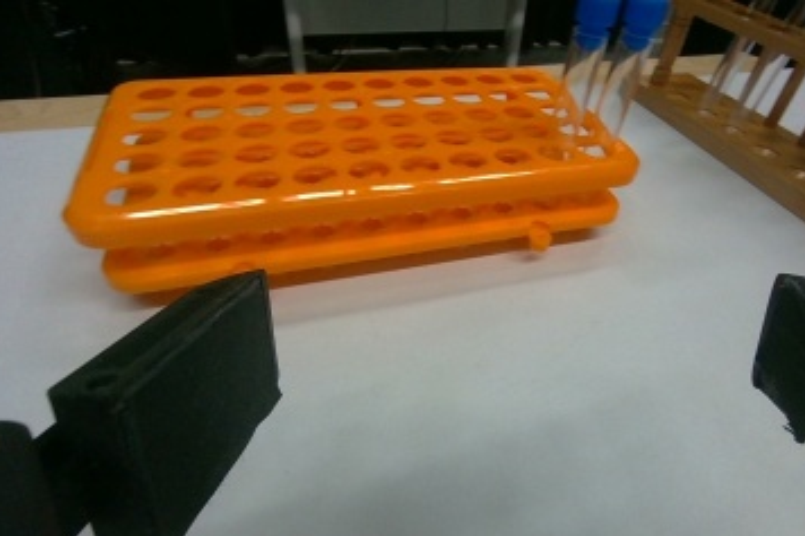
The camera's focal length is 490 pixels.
the blue cap near (638, 21) to the orange rack near (283, 175) straight line: 15.9 cm.
the orange rack near (283, 175) estimated length: 24.0 cm.
